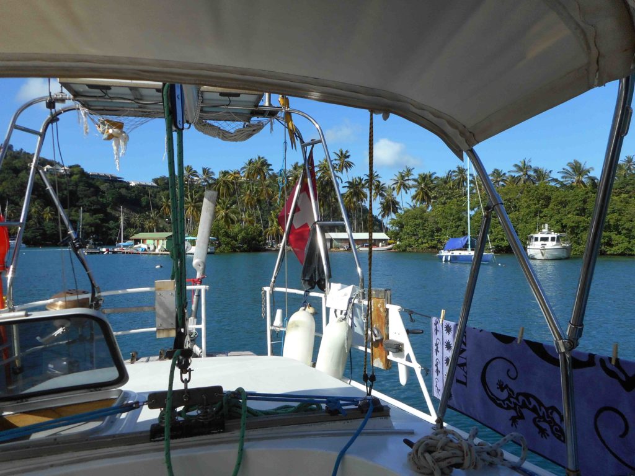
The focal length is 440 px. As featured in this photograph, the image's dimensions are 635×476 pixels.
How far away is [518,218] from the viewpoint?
42.5 m

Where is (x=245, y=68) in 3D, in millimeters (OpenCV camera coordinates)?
(-293, -689, 1793)

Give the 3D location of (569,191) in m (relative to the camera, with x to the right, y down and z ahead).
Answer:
(24.28, -4.51, 42.53)

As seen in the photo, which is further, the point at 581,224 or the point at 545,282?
the point at 581,224

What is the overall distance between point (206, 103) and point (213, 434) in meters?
3.18

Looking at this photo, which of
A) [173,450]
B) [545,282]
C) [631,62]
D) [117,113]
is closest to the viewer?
[631,62]

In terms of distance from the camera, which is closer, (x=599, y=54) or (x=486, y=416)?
(x=599, y=54)

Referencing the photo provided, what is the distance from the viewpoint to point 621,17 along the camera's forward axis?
119cm

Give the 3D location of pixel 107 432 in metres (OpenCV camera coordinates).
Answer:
(-0.87, 0.81, 1.83)

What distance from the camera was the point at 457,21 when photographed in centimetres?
142

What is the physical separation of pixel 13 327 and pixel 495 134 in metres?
2.40

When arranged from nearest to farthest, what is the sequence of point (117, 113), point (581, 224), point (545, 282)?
point (117, 113)
point (545, 282)
point (581, 224)

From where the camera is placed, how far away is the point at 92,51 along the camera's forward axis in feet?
5.42

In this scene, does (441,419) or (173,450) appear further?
(441,419)

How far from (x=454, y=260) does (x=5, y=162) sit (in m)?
42.3

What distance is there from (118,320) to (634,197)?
39551 mm

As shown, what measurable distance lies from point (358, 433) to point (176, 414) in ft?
2.44

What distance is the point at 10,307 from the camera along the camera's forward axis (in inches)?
155

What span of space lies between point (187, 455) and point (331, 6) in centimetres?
163

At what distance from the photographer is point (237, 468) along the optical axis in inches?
62.1

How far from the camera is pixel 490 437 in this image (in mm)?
6254

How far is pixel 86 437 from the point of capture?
1.70m

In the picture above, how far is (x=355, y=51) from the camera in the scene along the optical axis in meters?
1.64
